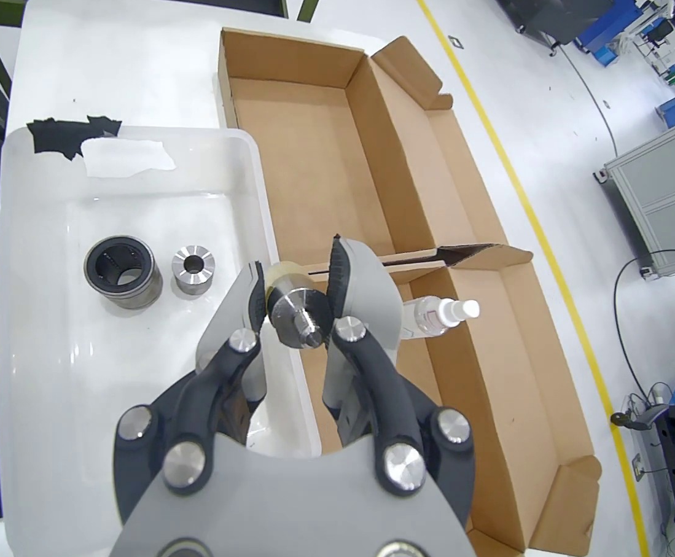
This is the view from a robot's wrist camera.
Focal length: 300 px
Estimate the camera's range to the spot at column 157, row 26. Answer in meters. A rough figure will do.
0.36 m
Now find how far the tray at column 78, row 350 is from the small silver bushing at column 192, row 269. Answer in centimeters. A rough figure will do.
13 cm
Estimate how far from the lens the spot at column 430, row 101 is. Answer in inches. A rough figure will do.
22 in
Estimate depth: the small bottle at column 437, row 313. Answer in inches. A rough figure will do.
11 in
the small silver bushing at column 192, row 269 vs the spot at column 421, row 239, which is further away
the spot at column 421, row 239
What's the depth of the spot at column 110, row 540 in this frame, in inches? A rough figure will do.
9 in
